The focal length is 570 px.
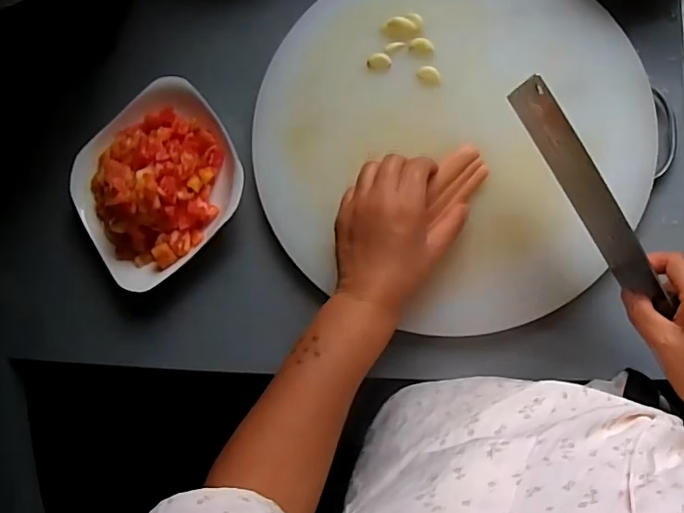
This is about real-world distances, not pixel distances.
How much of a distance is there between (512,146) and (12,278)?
1.972ft

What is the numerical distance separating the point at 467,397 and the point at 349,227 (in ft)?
0.554

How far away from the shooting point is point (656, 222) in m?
0.482

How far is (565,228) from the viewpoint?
0.470 metres

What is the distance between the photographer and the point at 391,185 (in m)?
0.447

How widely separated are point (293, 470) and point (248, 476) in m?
0.032

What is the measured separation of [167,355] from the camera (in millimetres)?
554

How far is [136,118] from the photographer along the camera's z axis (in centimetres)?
55.8

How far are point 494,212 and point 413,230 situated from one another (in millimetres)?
94

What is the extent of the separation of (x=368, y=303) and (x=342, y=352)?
0.043 meters

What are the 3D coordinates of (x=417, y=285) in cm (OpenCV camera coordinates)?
(6.0, 2.3, 45.0)

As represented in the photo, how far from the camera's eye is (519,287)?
1.565ft

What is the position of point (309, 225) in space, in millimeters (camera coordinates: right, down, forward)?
(-30, -29, 525)

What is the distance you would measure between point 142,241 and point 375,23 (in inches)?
12.04

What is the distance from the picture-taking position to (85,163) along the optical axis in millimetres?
564

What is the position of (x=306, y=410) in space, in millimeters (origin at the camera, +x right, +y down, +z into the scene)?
(-27, 105, 386)

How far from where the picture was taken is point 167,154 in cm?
53.5

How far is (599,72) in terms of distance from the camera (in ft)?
1.539
